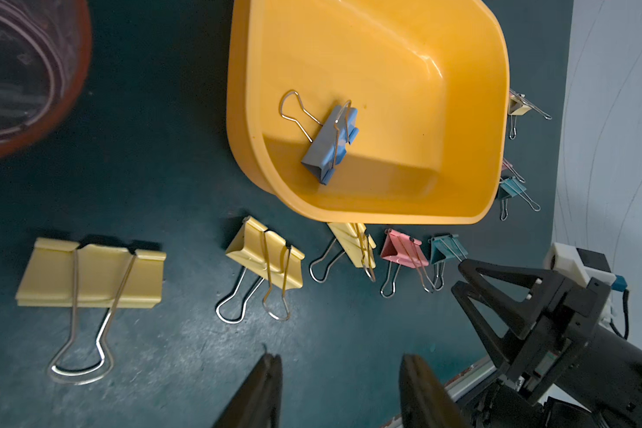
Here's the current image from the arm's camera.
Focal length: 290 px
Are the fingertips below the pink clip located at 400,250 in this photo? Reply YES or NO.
YES.

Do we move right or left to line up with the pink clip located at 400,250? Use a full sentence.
With respect to the fingers, the pink clip located at 400,250 is located on the right.

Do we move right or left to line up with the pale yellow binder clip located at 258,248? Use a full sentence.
With respect to the fingers, the pale yellow binder clip located at 258,248 is located on the left.

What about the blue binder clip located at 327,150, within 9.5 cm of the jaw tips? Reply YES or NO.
NO

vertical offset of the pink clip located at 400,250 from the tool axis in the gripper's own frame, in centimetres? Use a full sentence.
In gripper coordinates, the vertical correction needed to align with the pink clip located at 400,250 is 6.8 cm down.

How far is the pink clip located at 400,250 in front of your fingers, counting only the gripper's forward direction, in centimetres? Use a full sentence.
Only counting the approach direction, the pink clip located at 400,250 is forward of the fingertip plane by 16.1 cm.

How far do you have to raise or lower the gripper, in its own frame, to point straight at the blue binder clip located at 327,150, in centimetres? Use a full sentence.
For the arm to point straight at the blue binder clip located at 327,150, its up/down shift in the gripper's own frame is 2.9 cm up.

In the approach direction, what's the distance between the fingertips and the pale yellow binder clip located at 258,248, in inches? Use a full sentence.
In the pointing direction, the distance still to close between the jaws and the pale yellow binder clip located at 258,248 is 3.4 in.

